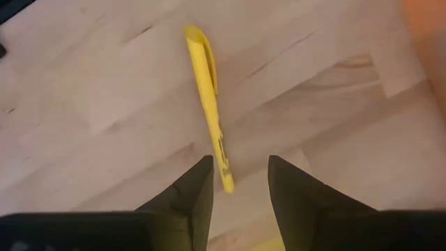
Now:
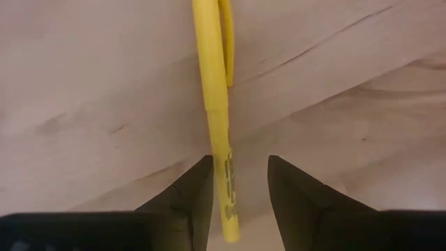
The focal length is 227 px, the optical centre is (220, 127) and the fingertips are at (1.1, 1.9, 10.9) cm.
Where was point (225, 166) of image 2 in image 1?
[219, 143]
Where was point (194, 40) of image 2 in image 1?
[194, 70]
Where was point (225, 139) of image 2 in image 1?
[217, 126]
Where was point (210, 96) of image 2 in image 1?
[205, 101]
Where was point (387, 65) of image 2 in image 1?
[318, 68]
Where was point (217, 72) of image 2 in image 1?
[208, 88]
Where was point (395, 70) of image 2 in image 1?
[325, 70]
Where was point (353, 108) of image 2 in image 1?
[300, 99]
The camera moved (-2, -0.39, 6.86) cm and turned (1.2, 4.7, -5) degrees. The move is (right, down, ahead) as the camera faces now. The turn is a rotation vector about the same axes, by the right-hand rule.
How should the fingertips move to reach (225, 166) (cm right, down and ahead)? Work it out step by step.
Same point in image 1: (219, 143)
Lens distortion: small
With the camera's turn undone = (219, 143) rotated by (-1.2, -4.7, 5) degrees = (199, 147)
Parallax in x = 199 − 225 = -26 px
Pixels from centre = 199 − 220 = -21 px
Depth = (focal length × move right − pixels from centre × move ahead) / parallax = (227 × (-2) − (-21) × 6.86) / (-26) = (-454 − (-144.06)) / (-26) = -309.94 / (-26) = 11.9 cm
Right of the camera = (x − centre x) × depth / focal length = (225 − 220) × 11.9 / 227 = 0.3 cm
Down from the camera = (y − centre y) × depth / focal length = (166 − 127) × 11.9 / 227 = 2.0 cm
From the fingertips = (right, down, depth) − fingertips = (0.3, 2.0, 11.9) − (1.1, 1.9, 10.9) = (-0.8, 0.1, 1.0) cm
Would closing now pinch that exact spot? maybe
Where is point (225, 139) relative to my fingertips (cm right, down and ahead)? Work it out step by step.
Same point in image 1: (217, 126)
Lens distortion: small
With the camera's turn undone = (217, 126) rotated by (-1.2, -4.7, 5) degrees = (198, 130)
Parallax in x = 198 − 225 = -27 px
Pixels from centre = 198 − 220 = -22 px
Depth = (focal length × move right − pixels from centre × move ahead) / parallax = (227 × (-2) − (-22) × 6.86) / (-27) = (-454 − (-150.92)) / (-27) = -303.08 / (-27) = 11.2 cm
Right of the camera = (x − centre x) × depth / focal length = (225 − 220) × 11.2 / 227 = 0.2 cm
Down from the camera = (y − centre y) × depth / focal length = (139 − 127) × 11.2 / 227 = 0.6 cm
From the fingertips = (right, down, depth) − fingertips = (0.2, 0.6, 11.2) − (1.1, 1.9, 10.9) = (-0.9, -1.3, 0.3) cm
Would closing now pinch that exact spot? maybe
